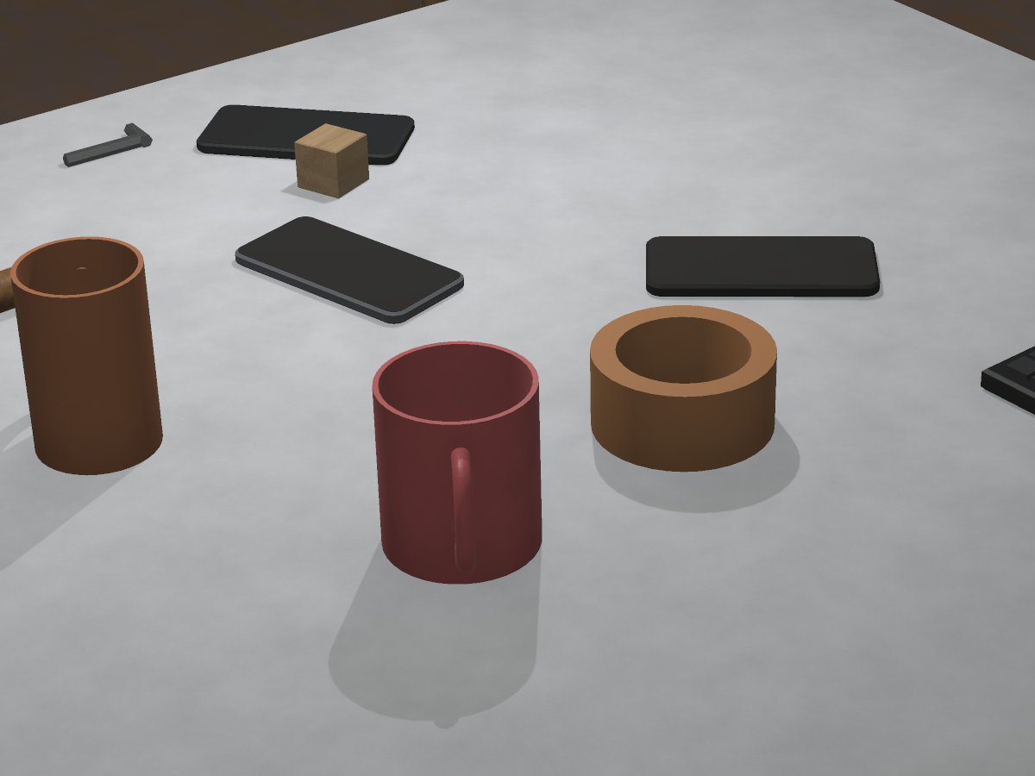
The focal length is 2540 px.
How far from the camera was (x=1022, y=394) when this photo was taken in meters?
1.44

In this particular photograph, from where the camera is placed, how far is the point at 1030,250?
161.9cm

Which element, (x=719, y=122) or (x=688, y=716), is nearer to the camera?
(x=688, y=716)

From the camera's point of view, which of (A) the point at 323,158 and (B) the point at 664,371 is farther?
(A) the point at 323,158

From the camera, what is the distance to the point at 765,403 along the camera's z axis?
140.6cm

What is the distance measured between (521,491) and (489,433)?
0.152 feet

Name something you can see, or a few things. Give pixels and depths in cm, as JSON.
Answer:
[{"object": "phone", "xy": [762, 266], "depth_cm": 159.0}]

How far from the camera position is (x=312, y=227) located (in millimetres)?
1653

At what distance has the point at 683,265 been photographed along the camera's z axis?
1595mm

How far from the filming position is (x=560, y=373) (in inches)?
58.93

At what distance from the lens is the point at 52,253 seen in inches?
55.63

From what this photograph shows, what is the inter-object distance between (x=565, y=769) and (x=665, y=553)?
18.5 centimetres

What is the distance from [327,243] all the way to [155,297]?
11.8 centimetres

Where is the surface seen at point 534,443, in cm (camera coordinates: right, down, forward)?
(0.9, 2.8, 130.0)

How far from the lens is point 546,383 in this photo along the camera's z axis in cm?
148.8

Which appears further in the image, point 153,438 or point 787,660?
point 153,438

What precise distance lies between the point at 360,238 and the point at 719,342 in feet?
0.96

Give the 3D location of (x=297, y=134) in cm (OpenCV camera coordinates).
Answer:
(-15.4, -17.8, 177.9)
